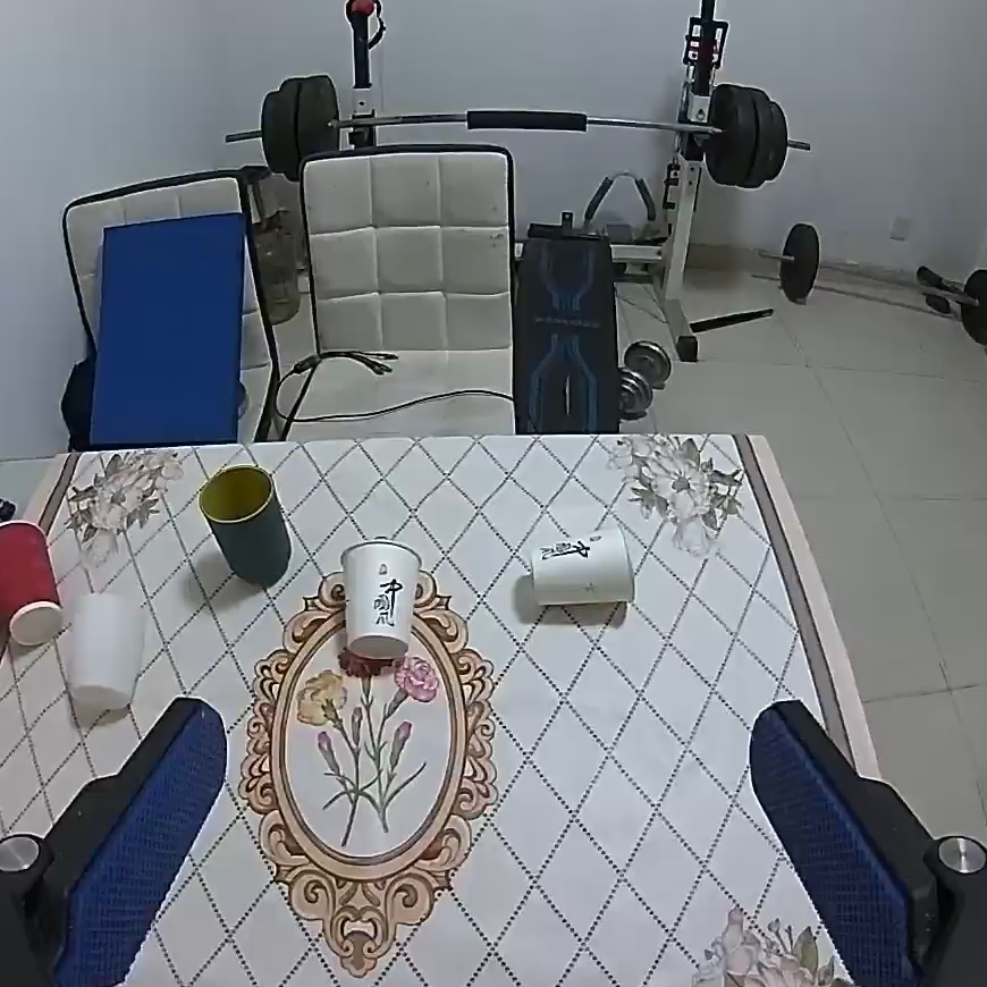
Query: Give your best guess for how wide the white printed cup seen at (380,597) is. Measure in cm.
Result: approx. 5.9 cm
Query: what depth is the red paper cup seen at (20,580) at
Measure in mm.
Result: approx. 578 mm
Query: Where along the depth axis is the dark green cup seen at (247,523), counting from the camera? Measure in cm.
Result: approx. 58.2 cm
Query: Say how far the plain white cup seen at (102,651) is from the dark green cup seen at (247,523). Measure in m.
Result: approx. 0.177 m
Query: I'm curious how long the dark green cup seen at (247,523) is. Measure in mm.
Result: approx. 118 mm
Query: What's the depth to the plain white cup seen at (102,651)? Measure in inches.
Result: approx. 21.3 in
